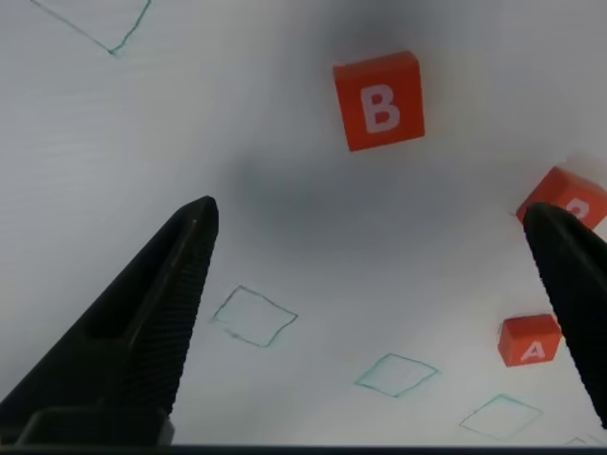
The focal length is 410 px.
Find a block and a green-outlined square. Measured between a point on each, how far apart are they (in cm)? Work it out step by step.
Block: at (378, 87), depth ≈ 14.3 cm
Green-outlined square: at (398, 373), depth ≈ 27.8 cm
Gap in the image plane ≈ 15.1 cm
Depth gap = 27.8 − 14.3 = 13.5 cm
Total distance = √(gap in the image plane² + depth gap²) = √(15.1² + 13.5²) = 20.3 cm
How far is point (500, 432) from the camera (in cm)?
34.3
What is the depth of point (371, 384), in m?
0.283
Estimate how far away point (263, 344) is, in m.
0.247
